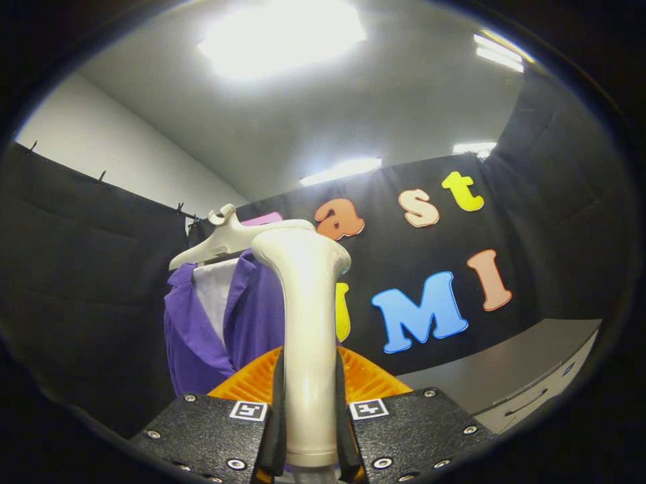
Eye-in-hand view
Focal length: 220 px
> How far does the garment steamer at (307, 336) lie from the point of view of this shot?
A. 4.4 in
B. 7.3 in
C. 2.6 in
A
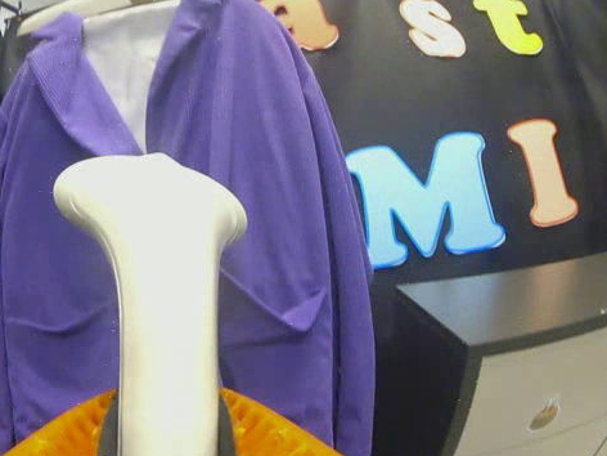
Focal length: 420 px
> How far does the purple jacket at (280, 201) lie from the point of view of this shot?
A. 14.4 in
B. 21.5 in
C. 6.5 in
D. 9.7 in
A
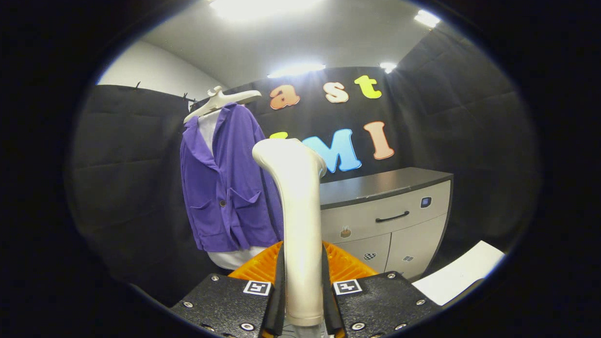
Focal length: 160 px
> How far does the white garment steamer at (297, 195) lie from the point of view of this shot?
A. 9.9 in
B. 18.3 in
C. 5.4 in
C
